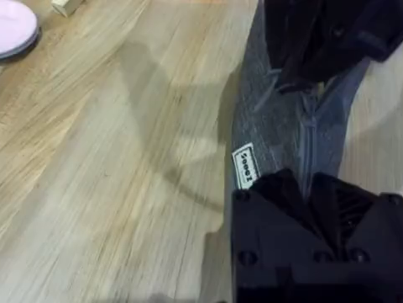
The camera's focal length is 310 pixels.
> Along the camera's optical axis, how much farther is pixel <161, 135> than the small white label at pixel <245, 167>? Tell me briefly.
6.3 cm more distance.
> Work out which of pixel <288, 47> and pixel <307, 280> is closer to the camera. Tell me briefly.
Going with pixel <307, 280>.
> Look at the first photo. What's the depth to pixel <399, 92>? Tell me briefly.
Roughly 32.2 cm from the viewpoint.
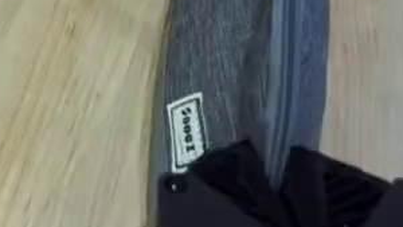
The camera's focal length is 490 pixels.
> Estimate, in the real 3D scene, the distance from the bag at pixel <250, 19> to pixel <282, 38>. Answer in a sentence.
My estimate is 1.7 cm.
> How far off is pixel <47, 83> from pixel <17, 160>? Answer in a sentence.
The distance is about 4.9 cm.
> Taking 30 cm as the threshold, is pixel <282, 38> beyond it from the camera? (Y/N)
N
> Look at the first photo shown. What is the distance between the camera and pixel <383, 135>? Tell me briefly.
Close to 29.6 cm.
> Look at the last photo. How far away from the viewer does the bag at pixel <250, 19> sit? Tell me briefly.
Roughly 22.5 cm from the viewpoint.
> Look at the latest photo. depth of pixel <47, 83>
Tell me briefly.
27.4 cm, roughly.
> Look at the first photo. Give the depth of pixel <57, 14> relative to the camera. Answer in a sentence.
The camera is 35.3 cm from pixel <57, 14>.
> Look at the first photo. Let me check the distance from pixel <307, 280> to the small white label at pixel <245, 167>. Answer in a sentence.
I get 14.1 cm.
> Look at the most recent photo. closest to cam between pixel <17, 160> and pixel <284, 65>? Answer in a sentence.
The nearer one is pixel <284, 65>.
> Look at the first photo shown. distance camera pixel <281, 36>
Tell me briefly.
18.0 cm.
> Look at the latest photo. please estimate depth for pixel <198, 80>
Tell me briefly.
Maybe 23.1 cm.
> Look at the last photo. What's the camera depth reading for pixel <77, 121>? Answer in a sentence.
It's about 26.7 cm away.
